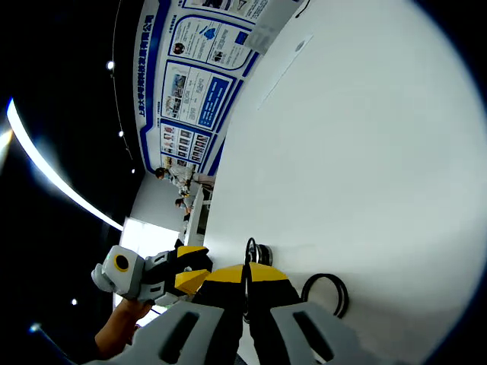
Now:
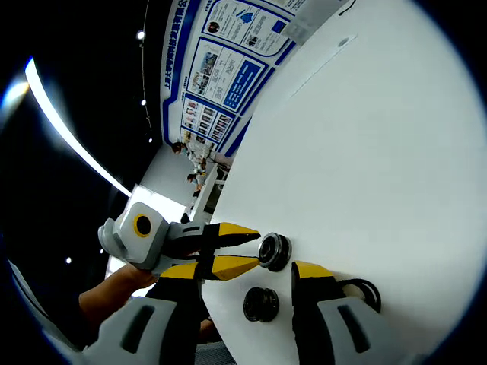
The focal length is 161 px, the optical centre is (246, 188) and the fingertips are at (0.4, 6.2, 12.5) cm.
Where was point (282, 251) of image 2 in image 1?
[263, 258]
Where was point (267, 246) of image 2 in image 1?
[249, 256]
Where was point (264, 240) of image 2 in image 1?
[247, 251]
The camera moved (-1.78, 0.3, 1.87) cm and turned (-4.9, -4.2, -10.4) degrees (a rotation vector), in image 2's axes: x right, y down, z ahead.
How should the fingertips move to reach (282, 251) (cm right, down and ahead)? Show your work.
In image 1: (263, 258)
Lens distortion: too large to triangulate
Estimated depth ≈ 15.0 cm
Right of the camera ≈ 3.6 cm
Down from the camera ≈ 6.4 cm
From the fingertips = (right, down, depth) - fingertips = (3.6, 6.4, 15.0) - (0.4, 6.2, 12.5) = (3.2, 0.2, 2.5) cm
Would the fingertips close on that exact spot? no
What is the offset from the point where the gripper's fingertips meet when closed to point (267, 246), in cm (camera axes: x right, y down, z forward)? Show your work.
In image 1: (249, 256)
Lens distortion: too large to triangulate
Estimated depth ≈ 16.7 cm
Right of the camera ≈ 2.3 cm
Down from the camera ≈ 6.4 cm
From the fingertips = (right, down, depth) - fingertips = (2.3, 6.4, 16.7) - (0.4, 6.2, 12.5) = (1.9, 0.2, 4.2) cm
Would the fingertips close on that exact spot? no
